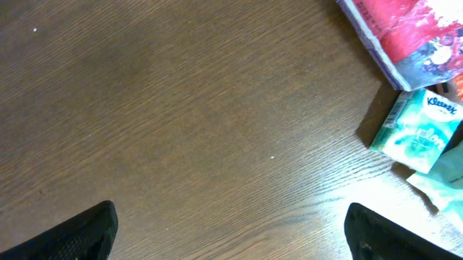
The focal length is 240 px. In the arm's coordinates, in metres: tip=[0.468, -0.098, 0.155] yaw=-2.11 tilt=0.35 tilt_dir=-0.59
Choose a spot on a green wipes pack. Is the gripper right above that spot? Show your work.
Green wipes pack: at (425, 116)
Where the gripper would land: (227, 149)
Gap right in the image ≈ 0.190 m
Gap up in the image ≈ 0.037 m
Image right, in the arm's axes = (cos(yaw), sin(yaw)) = (cos(-2.11), sin(-2.11)) = (-0.513, -0.858)
Image up, in the arm's axes = (-sin(yaw), cos(yaw)) = (0.858, -0.513)
Move = gap right × image right + gap up × image up = 0.190 × (-0.513, -0.858) + 0.037 × (0.858, -0.513) = (-0.066, -0.182) m
Target = tip + move = (0.468, -0.098) + (-0.066, -0.182) = (0.402, -0.280) m
Distance to move = √((-0.066)² + (-0.182)²) = 0.194 m
Lined up (within 0.02 m)? 0.194 ≥ 0.02, so no
